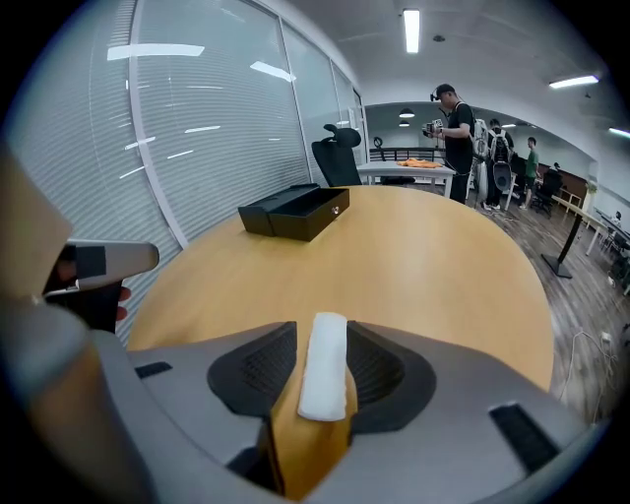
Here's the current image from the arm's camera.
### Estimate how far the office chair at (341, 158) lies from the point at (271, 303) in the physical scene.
Around 1016 mm.

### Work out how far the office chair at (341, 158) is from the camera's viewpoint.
Around 906 mm.

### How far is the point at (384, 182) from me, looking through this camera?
Around 2269 mm.

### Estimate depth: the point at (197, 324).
Around 171 mm.

